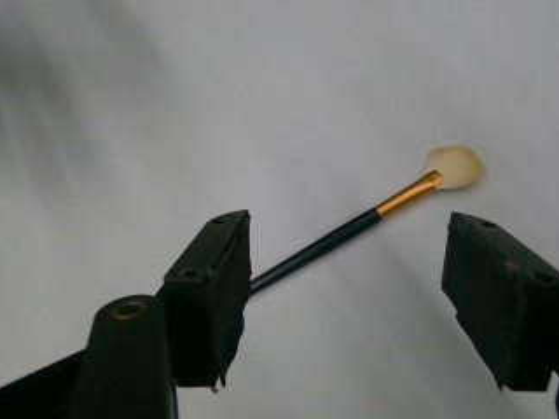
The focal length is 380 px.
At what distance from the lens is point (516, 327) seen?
0.217 feet

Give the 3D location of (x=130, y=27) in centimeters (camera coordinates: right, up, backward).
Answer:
(-10.2, 12.6, -27.0)

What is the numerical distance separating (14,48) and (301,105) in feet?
0.74

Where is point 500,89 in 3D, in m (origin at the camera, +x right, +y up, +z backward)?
(0.116, 0.063, -0.190)

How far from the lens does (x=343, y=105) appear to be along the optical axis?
0.21 m

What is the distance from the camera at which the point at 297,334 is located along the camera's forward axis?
0.17 m

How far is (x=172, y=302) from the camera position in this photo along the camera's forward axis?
70 millimetres

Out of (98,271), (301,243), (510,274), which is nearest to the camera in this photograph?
(510,274)

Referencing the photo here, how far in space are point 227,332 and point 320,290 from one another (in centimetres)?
10.4

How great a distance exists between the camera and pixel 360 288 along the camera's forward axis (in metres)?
0.17

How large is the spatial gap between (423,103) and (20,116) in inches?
10.15

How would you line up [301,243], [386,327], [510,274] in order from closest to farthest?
[510,274]
[386,327]
[301,243]

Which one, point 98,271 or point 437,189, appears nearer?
point 437,189

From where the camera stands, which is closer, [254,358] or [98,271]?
[254,358]

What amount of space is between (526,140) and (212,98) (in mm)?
174

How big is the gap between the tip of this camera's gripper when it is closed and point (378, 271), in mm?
73

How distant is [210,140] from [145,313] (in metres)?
0.17

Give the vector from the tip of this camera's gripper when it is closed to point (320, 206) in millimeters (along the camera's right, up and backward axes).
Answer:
(3, 8, -81)

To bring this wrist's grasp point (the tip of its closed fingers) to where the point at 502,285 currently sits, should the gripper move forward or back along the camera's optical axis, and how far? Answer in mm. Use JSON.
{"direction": "back", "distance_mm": 41}

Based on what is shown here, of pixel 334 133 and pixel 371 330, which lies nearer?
pixel 371 330

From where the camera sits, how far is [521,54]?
0.637 feet

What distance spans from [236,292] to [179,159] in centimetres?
15.3

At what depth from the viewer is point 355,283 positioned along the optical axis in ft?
0.58

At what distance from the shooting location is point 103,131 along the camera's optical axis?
24.3cm

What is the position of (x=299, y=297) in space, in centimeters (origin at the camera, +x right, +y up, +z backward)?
(1.0, -4.2, -18.0)

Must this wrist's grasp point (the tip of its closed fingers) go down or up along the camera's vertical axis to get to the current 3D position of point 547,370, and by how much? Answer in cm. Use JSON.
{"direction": "down", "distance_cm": 2.4}

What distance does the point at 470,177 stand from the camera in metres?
0.17
